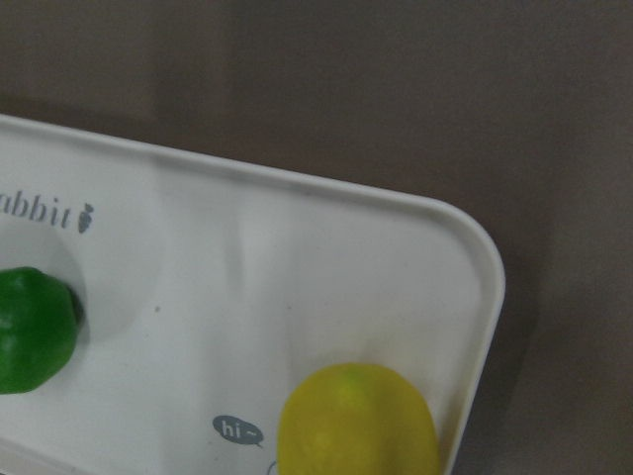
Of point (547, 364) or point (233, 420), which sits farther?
point (233, 420)

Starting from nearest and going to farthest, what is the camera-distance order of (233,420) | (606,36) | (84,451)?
1. (606,36)
2. (233,420)
3. (84,451)

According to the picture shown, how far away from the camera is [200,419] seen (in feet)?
0.798

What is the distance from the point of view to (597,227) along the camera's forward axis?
0.169 m

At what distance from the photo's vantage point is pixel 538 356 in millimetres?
187

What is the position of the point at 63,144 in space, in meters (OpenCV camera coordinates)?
(-0.123, -0.044, 0.221)

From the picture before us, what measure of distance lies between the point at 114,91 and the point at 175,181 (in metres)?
0.049

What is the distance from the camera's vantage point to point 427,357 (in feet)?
0.647

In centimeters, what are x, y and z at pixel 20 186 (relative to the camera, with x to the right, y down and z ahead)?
(-15.3, -2.5, 23.5)

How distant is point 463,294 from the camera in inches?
7.32

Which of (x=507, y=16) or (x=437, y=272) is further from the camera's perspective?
(x=437, y=272)

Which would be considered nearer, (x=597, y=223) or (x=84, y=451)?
(x=597, y=223)

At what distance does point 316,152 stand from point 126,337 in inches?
5.67

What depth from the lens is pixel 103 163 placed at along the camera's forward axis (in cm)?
21.8

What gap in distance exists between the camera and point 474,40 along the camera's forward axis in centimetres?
16.3

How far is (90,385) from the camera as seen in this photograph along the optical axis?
0.259 meters

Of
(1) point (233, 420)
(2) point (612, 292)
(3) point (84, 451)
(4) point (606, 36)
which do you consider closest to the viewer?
(4) point (606, 36)

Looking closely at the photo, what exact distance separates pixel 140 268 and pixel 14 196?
8.0cm

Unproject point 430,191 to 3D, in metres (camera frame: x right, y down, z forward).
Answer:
(0.045, -0.018, 0.181)

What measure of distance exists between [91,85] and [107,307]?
111 millimetres

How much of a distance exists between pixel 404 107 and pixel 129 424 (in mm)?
225

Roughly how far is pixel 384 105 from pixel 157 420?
8.03 inches

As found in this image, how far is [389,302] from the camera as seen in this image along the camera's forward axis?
0.196 meters
